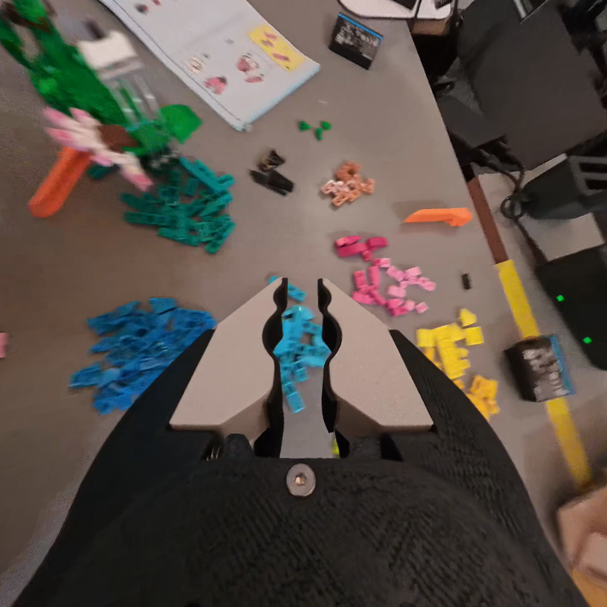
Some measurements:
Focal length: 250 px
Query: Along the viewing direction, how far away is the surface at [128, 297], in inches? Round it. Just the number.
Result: 8
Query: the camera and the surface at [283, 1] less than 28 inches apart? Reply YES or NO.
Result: YES
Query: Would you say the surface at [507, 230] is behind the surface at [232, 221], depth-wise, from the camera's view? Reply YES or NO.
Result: YES
